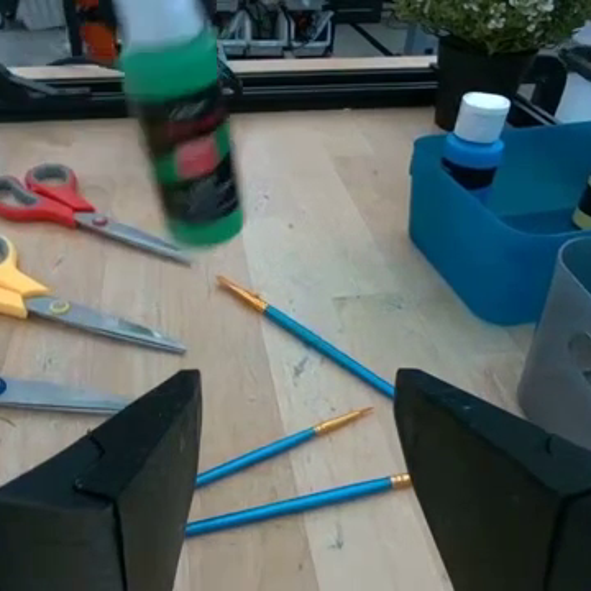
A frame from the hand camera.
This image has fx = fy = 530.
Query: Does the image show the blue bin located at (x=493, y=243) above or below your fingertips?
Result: The blue bin located at (x=493, y=243) appears above the fingertips in the image.
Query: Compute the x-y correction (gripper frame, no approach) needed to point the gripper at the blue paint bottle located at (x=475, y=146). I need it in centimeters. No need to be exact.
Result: It's 13 cm right and 3 cm up in the gripper's frame.
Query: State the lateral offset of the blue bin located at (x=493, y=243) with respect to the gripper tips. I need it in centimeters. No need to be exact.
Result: It's 12 cm right.
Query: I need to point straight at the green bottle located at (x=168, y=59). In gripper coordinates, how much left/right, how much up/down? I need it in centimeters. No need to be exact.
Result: The alignment correction needed for the green bottle located at (x=168, y=59) in the end effector's frame is 4 cm left and 7 cm up.
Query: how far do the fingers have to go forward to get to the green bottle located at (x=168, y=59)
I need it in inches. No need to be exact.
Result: Around 3 in to go.
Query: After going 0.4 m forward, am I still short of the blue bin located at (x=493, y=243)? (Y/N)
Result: N
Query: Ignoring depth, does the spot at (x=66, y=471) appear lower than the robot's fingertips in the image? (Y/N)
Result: Y.
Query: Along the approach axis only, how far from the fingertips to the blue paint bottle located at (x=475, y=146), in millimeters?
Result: Estimated 233 mm.
